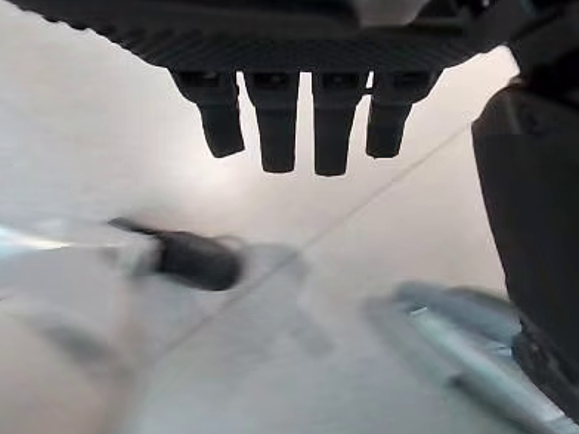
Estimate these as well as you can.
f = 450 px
Measured from the camera, the spot at (414, 263) sits behind the spot at (133, 37) by 51.9 centimetres.
As far as I can tell, the spot at (282, 36) is 6.9 centimetres from the camera.
Looking through the camera, the spot at (183, 356) is about 56.6 centimetres away.
The spot at (409, 166) and the spot at (133, 37) are 56.9 centimetres apart.
